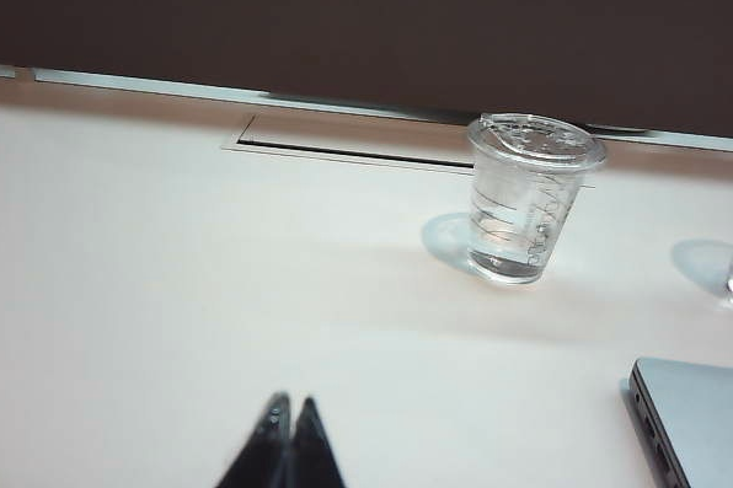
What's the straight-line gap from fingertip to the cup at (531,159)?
30.9 cm
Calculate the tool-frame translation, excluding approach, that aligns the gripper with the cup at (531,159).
12.7 cm to the right and 7.9 cm down
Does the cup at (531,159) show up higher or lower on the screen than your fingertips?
higher
